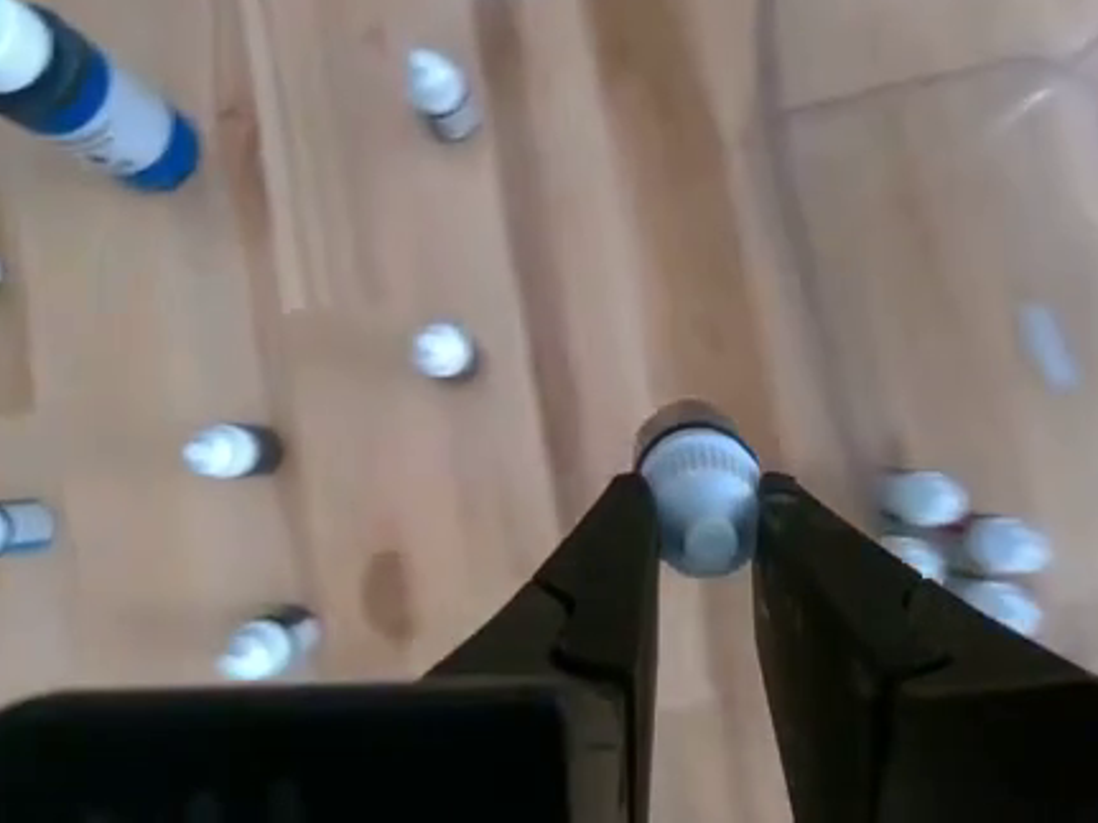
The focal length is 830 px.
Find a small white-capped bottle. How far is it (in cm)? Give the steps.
Pixel: (273, 640)
Endpoints: (245, 622), (292, 669)
Size in the image = sqrt((292 - 245)^2 + (669 - 622)^2) = 66 px
True size: about 2.2 cm
Depth = focal length * true size / size in the image = 830 * 2.2 / 66 = 27.7 cm
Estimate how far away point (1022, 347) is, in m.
0.312
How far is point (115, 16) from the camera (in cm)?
31.8
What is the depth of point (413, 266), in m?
0.311
